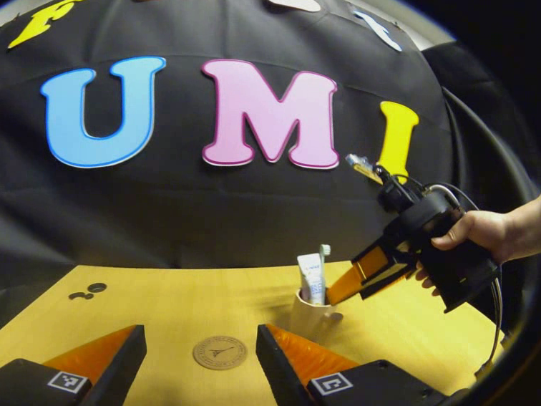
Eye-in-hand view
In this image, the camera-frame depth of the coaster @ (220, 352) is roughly 0.292 metres.
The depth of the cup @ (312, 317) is 0.321 metres.
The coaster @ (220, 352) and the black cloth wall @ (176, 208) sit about 0.398 metres from each other.
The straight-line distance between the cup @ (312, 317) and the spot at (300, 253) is 0.379 metres.
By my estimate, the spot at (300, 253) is 0.699 metres from the camera.
